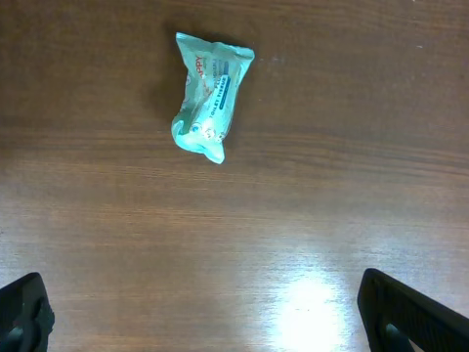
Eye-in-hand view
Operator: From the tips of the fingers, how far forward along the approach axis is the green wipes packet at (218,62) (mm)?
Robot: 260 mm.
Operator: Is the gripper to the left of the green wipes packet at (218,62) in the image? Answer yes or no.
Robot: Yes.
